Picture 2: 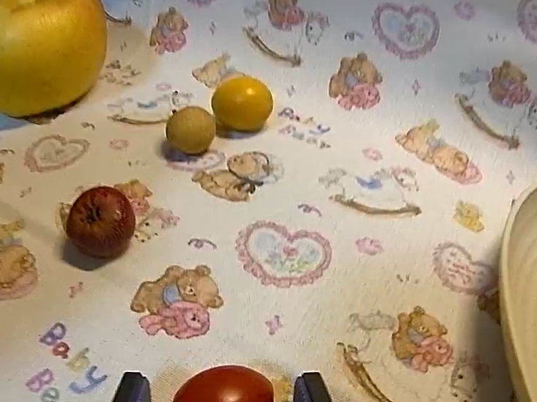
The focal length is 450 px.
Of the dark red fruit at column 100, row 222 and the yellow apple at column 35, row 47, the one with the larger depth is the yellow apple.
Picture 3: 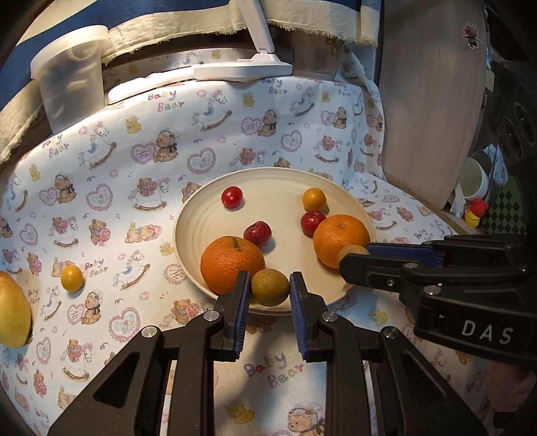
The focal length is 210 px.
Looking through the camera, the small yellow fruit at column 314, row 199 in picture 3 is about 221 mm away.
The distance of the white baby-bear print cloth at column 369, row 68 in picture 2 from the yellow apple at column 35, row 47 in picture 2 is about 178 mm.
